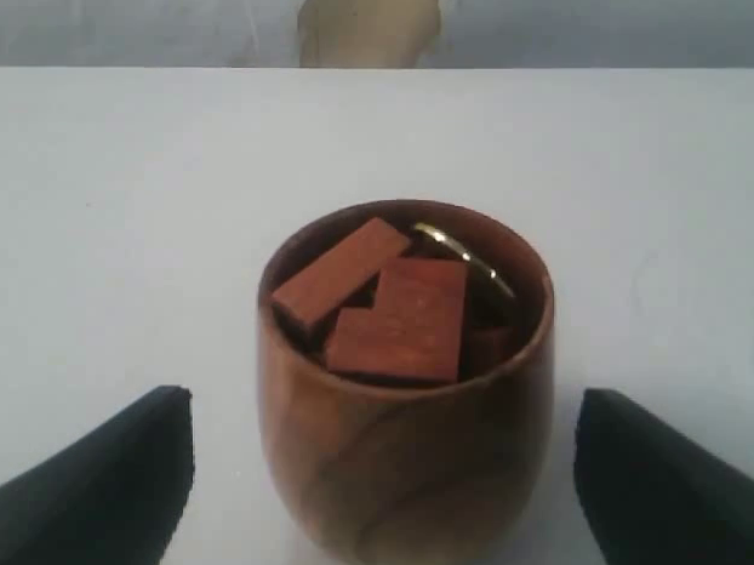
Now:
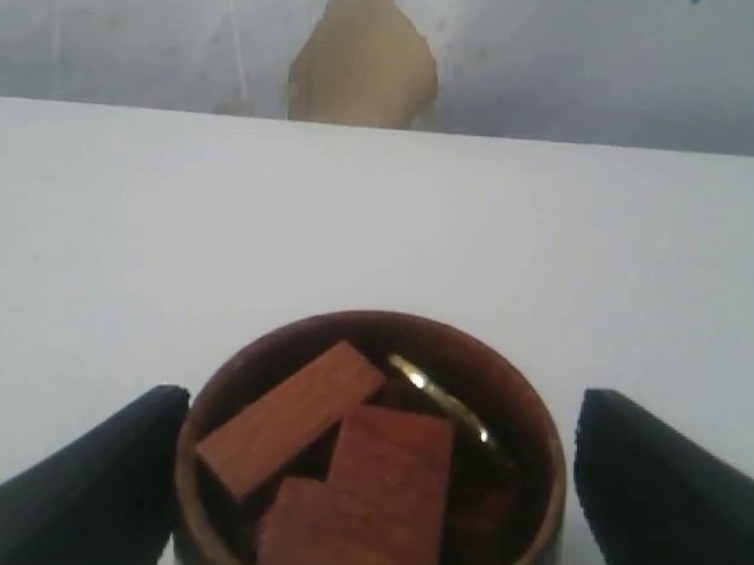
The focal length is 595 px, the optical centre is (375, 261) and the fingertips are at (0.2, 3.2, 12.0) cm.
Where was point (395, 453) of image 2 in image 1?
[422, 288]
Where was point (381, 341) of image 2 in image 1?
[406, 219]
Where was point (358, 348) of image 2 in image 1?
[388, 222]
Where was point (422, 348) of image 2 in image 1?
[442, 219]
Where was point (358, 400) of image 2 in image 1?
[391, 255]
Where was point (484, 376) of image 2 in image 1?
[490, 240]
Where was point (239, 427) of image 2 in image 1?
[302, 279]
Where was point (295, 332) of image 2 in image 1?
[335, 218]
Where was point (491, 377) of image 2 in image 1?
[496, 240]
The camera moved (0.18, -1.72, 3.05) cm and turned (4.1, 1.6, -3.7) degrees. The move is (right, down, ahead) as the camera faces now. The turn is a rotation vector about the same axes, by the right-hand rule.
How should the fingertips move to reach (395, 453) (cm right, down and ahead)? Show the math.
In image 1: (422, 288)
Lens distortion: small
With the camera's turn undone = (422, 288) rotated by (-4.1, -1.6, 3.7) degrees = (402, 333)
Shift in y = 333 - 453 = -120 px
Pixels from centre = 333 - 261 = 72 px
Depth = (focal length · move down - pixels from centre · move ahead) / shift = (595 · (-1.72) - 72 · 3.05) / (-120) = (-1023.4 - 219.6) / (-120) = -1243 / (-120) = 10.4 cm
Right of the camera = (x - centre x) · depth / focal length = (395 - 375) · 10.4 / 595 = 0.3 cm
Down from the camera = (y - centre y) · depth / focal length = (453 - 261) · 10.4 / 595 = 3.4 cm
From the fingertips = (right, down, depth) - fingertips = (0.3, 3.4, 10.4) - (0.2, 3.2, 12.0) = (0.1, 0.2, -1.6) cm
Is that point where the fingertips would close? yes
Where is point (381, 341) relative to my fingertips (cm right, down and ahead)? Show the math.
In image 1: (406, 219)
Lens distortion: small
With the camera's turn undone = (406, 219) rotated by (-4.1, -1.6, 3.7) degrees = (391, 263)
Shift in y = 263 - 341 = -78 px
Pixels from centre = 263 - 261 = 2 px
Depth = (focal length · move down - pixels from centre · move ahead) / shift = (595 · (-1.72) - 2 · 3.05) / (-78) = (-1023.4 - 6.1) / (-78) = -1029.5 / (-78) = 13.2 cm
Right of the camera = (x - centre x) · depth / focal length = (381 - 375) · 13.2 / 595 = 0.1 cm
Down from the camera = (y - centre y) · depth / focal length = (341 - 261) · 13.2 / 595 = 1.8 cm
From the fingertips = (right, down, depth) - fingertips = (0.1, 1.8, 13.2) - (0.2, 3.2, 12.0) = (-0.1, -1.4, 1.2) cm
Is that point where the fingertips would close? no
